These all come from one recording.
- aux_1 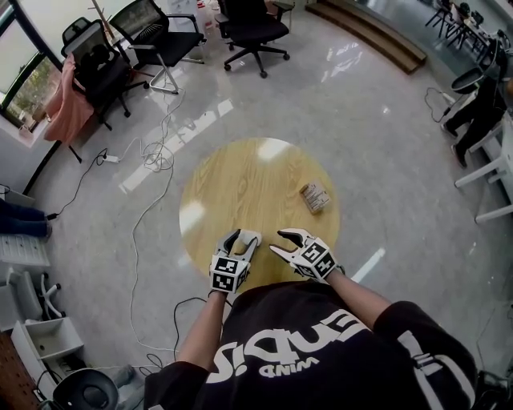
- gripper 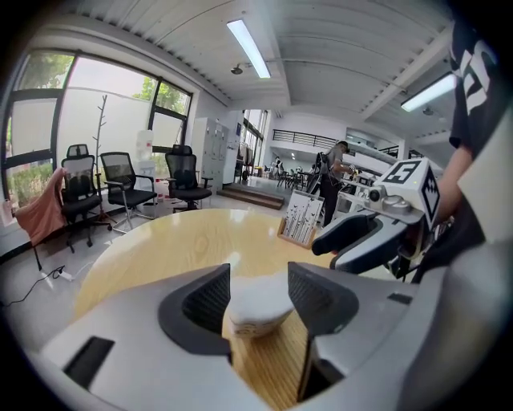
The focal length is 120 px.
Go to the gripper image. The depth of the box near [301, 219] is 0.33 m.
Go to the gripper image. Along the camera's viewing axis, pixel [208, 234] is 0.31 m out.
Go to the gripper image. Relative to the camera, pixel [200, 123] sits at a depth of 2.32 m.
